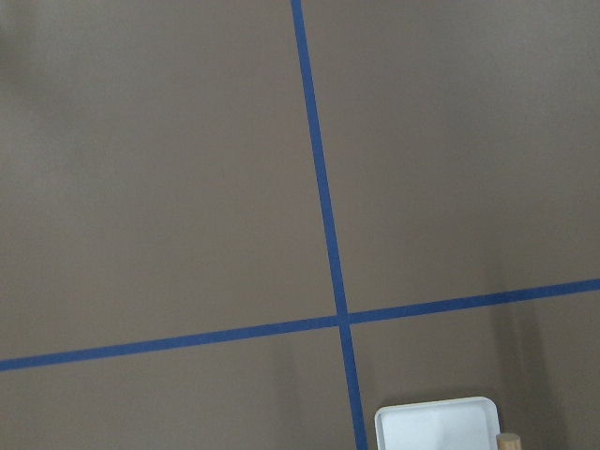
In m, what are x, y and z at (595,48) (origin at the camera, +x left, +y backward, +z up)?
(-0.289, -0.423, 0.175)

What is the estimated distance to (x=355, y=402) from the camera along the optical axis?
0.39 metres

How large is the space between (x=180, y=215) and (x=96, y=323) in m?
0.13

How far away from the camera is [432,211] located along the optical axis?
1.350ft

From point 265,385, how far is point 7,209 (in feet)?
1.01

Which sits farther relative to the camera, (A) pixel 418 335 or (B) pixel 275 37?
(B) pixel 275 37

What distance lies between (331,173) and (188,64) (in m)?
0.18

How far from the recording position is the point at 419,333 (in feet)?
1.31

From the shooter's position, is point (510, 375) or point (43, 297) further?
point (43, 297)

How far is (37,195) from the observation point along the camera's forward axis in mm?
431

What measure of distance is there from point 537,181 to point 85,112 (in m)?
0.45

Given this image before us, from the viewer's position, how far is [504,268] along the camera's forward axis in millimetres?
402

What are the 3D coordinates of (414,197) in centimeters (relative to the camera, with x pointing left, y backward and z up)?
(-10.8, -41.4, 2.9)

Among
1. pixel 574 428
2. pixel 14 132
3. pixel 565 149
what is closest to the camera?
pixel 574 428

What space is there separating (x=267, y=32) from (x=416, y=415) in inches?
15.48

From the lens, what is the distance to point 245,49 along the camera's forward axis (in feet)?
1.44

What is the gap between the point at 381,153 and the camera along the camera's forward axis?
16.54 inches

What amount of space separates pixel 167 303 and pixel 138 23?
286 mm

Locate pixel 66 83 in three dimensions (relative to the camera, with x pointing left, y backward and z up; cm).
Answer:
(23.9, -44.4, 14.7)

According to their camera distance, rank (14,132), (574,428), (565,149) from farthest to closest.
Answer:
(14,132) > (565,149) > (574,428)

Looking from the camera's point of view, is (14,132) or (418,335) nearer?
(418,335)

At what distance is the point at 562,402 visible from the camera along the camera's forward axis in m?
0.39

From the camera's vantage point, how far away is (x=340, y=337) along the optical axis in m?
0.40
